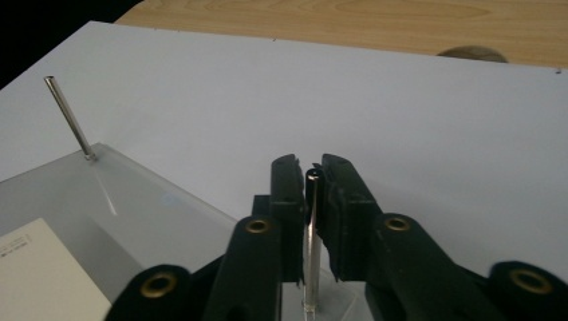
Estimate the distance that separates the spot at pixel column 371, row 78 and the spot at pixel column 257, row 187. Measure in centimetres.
~11.0 cm.
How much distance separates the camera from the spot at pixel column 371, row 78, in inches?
~8.0 in.
